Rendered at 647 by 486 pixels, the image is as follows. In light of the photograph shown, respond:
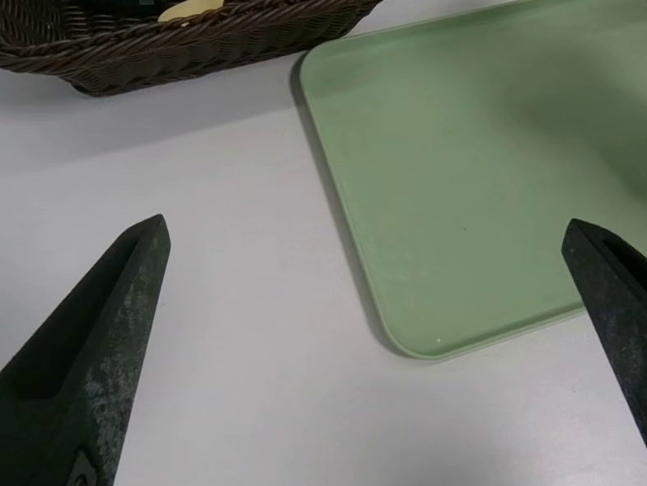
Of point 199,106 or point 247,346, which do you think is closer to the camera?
point 247,346

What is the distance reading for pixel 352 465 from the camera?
1.166 ft

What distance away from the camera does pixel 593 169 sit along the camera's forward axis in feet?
1.411

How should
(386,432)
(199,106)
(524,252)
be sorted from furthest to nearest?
(199,106) → (524,252) → (386,432)

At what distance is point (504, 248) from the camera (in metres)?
0.406

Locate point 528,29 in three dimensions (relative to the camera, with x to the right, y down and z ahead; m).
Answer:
(0.182, -0.189, 0.469)

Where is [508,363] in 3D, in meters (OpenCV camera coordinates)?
(0.134, 0.087, 0.381)

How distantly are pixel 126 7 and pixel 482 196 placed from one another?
0.318 metres

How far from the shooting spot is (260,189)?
0.413m

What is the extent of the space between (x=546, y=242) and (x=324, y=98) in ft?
0.688

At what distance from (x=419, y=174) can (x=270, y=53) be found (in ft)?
0.512

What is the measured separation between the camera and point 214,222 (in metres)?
0.402

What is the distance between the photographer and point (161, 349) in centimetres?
37.2

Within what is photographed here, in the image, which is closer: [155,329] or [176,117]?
[155,329]

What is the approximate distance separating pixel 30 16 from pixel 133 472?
0.325m

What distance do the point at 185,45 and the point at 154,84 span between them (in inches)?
3.78

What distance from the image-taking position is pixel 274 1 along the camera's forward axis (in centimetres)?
34.4

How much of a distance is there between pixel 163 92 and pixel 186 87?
0.062ft

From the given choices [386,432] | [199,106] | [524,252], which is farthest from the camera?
[199,106]

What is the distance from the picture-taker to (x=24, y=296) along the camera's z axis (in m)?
0.378

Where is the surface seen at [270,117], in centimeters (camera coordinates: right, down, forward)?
(-4.3, -10.1, 43.2)

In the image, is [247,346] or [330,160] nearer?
[247,346]

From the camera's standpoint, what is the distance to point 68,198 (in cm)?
40.2
